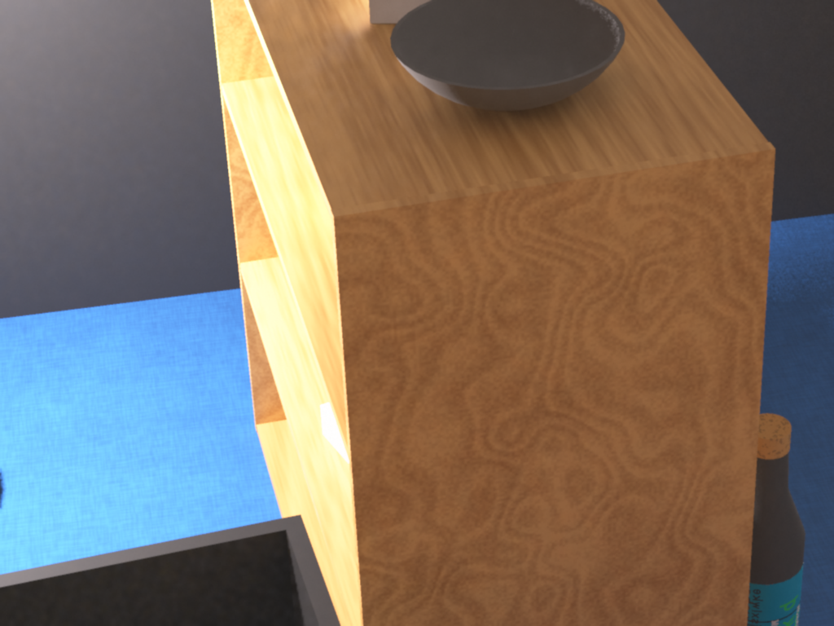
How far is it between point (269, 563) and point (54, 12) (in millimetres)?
623

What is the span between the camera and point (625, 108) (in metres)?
1.248

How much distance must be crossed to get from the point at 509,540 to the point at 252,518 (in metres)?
0.484

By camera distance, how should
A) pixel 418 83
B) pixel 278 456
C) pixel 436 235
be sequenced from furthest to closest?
pixel 278 456, pixel 418 83, pixel 436 235

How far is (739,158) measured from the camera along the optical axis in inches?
47.10

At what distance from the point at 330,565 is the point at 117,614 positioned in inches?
10.12

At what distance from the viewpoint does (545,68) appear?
1.287 meters

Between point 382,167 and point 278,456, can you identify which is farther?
point 278,456

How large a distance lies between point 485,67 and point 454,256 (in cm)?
15.9

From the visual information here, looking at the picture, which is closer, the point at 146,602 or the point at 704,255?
the point at 704,255

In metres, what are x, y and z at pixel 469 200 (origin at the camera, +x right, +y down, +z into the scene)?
(0.029, -0.063, 1.170)

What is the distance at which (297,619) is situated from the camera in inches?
58.89

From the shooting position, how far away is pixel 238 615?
1.498m

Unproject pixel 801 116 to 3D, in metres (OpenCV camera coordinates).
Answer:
(0.375, -0.191, 2.054)

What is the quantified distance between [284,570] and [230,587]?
0.040m

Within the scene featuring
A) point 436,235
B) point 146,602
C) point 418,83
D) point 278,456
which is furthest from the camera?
point 278,456

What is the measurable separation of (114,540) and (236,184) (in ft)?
1.016

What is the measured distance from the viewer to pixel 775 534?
1466mm

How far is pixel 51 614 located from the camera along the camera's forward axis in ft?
4.766

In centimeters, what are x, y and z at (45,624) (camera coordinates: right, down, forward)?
(-25.7, 21.5, 145.6)

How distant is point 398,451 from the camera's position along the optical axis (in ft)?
4.107

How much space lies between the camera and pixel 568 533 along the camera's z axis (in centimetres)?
131.6
